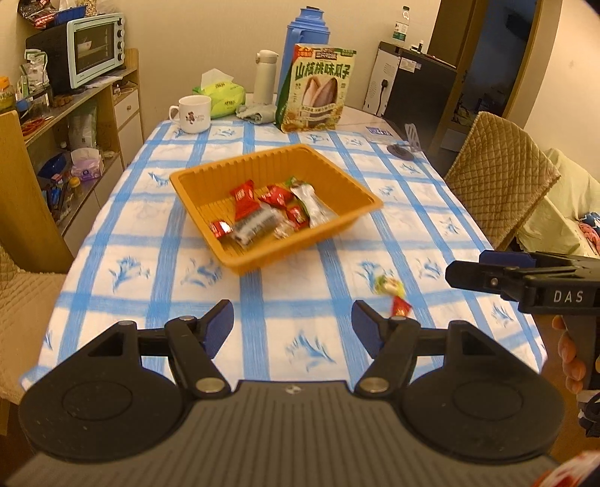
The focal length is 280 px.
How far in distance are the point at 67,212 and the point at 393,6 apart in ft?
5.456

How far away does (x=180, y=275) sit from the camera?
1.143 feet

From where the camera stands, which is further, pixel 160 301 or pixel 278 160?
pixel 278 160

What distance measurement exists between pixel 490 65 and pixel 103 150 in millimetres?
4808

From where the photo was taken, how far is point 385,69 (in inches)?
41.68

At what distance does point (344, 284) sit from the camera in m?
0.381

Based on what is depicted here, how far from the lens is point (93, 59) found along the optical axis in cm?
78.0

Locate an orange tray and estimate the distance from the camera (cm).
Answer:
(270, 161), 49.2 cm

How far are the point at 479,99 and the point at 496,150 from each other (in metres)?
3.715

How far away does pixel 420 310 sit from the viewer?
0.366 meters

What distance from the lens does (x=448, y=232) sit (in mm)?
513

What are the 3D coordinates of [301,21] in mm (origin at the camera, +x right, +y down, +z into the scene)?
(25, -604, 613)

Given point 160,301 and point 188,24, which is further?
point 188,24

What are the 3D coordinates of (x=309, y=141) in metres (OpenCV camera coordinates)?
(0.042, -0.248, 0.694)

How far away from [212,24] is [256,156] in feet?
3.494

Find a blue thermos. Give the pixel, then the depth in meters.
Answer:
[307, 32], 0.610 meters

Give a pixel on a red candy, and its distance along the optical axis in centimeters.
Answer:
[400, 305], 34.7 centimeters

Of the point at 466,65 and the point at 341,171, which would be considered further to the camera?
the point at 466,65

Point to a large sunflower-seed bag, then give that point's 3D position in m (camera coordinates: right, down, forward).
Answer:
(319, 88), at (0.068, -0.383, 0.647)

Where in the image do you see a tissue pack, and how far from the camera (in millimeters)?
(219, 96), 695 millimeters

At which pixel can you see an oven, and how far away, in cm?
(96,53), 78.4 cm

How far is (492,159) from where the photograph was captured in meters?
0.839

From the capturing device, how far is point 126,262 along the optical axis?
13.58 inches
